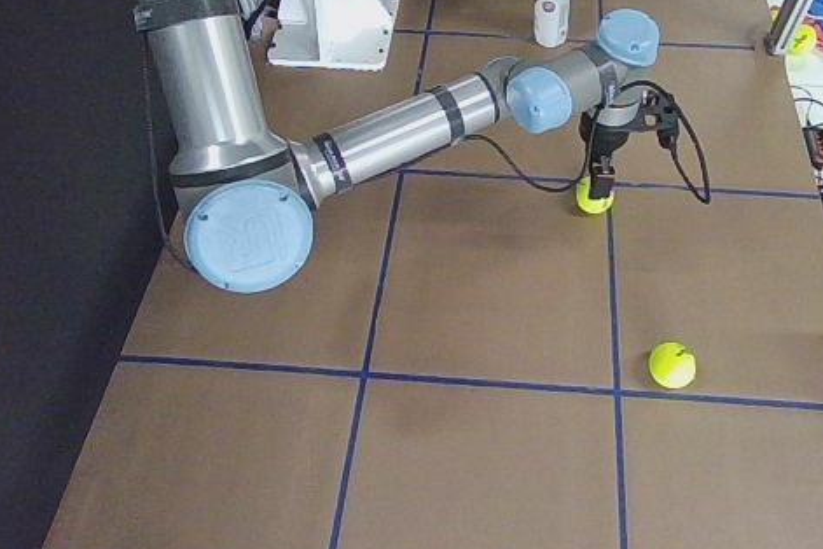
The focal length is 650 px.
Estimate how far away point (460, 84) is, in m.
0.863
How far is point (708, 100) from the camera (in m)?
1.363
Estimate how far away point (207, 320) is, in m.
1.074
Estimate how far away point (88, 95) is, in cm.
102.2
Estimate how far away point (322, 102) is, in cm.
135.6
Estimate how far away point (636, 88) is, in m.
0.830
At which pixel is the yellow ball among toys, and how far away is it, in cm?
(802, 41), 154.6 cm
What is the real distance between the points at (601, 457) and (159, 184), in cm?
70.7
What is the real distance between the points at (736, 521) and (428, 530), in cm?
42.9
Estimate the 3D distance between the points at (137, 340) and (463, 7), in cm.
97.2
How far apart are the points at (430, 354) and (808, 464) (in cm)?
58.5
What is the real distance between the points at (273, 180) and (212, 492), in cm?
56.5
